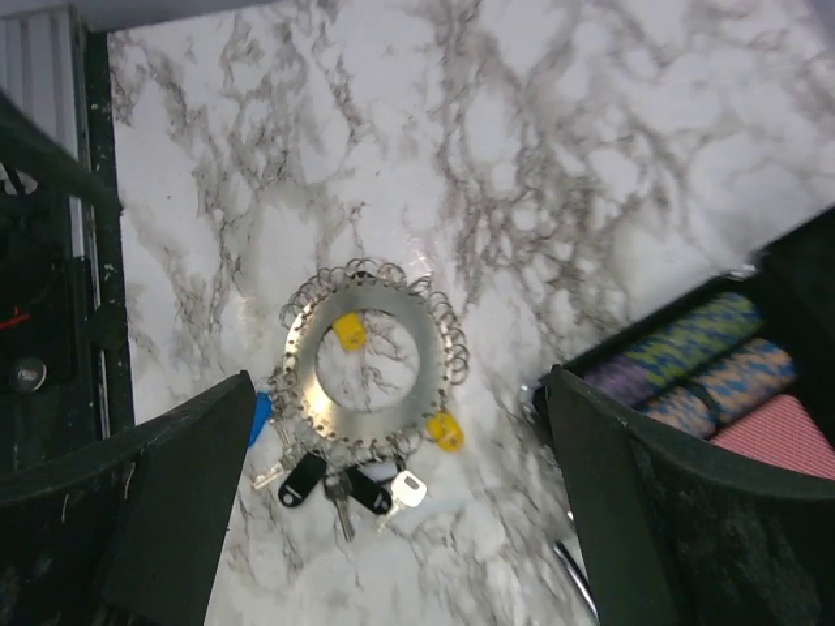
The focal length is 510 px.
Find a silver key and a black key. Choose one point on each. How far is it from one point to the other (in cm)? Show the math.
Silver key: pixel (407, 488), depth ≈ 40.0 cm
Black key: pixel (311, 468), depth ≈ 39.9 cm
Offset across the image ≈ 7.7 cm
Depth offset = 40.0 − 39.9 = 0.1 cm
Distance = √(offset across the image² + depth offset²) = √(7.7² + 0.1²) = 7.7 cm
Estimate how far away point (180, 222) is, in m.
0.46
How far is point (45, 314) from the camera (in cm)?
43.1
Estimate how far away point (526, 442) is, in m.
0.41
